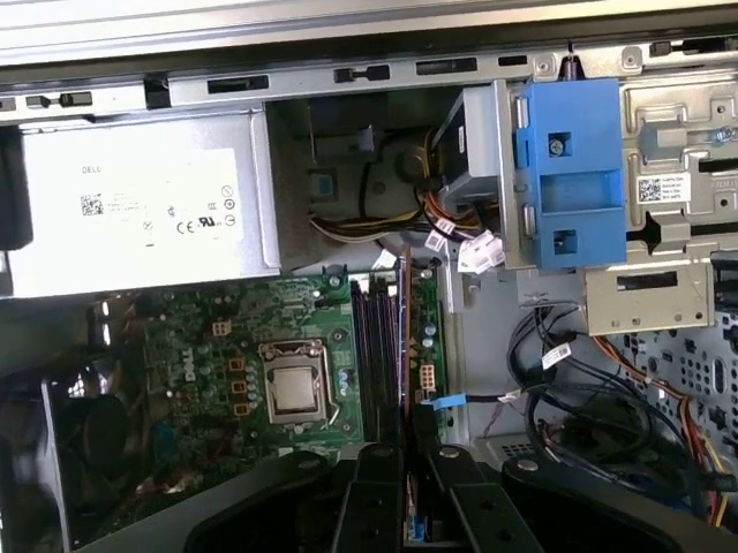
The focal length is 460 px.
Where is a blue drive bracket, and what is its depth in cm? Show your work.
Position in the image: (570, 144)
Edge pixels: (565, 82), (576, 266)
Span in pixels = √((576 - 565)² + (266 - 82)²) = 184 px
Physical span ≈ 8.1 cm
Depth = focal length × physical span / span in pixels = 460 × 8.1 / 184 = 20.2 cm
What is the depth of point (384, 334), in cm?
35.6
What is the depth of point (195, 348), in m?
0.363
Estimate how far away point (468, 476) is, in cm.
10.4
